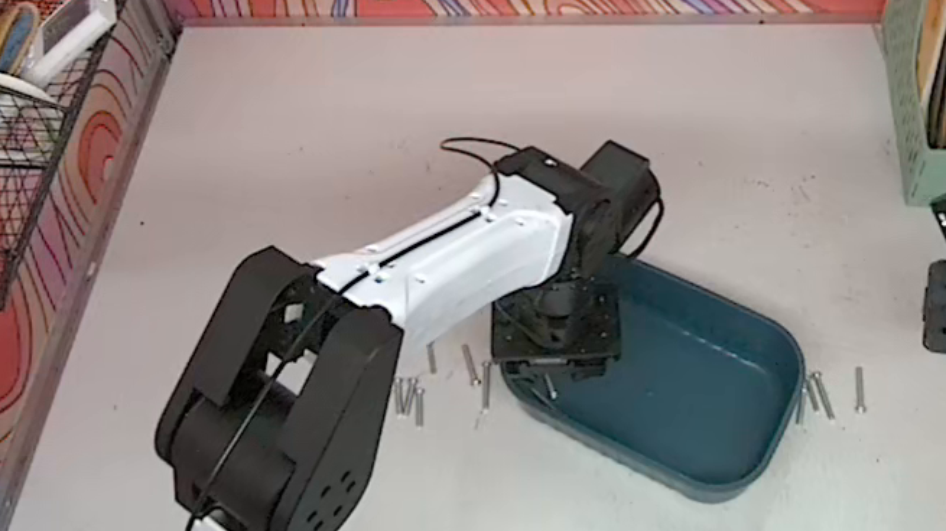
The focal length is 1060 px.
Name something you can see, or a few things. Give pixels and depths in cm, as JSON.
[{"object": "white tube in left basket", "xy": [71, 31], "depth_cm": 75.5}]
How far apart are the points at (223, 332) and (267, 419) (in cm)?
4.8
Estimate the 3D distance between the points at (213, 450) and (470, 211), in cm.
18.8
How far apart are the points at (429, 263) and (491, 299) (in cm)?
7.2
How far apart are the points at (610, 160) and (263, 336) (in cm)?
32.9
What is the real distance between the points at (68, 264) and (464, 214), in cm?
65.6
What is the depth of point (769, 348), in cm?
90.6
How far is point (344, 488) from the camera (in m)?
0.520
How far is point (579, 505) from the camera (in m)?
0.884
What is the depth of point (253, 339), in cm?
51.3
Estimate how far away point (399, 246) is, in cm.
57.3
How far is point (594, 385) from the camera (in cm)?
93.6
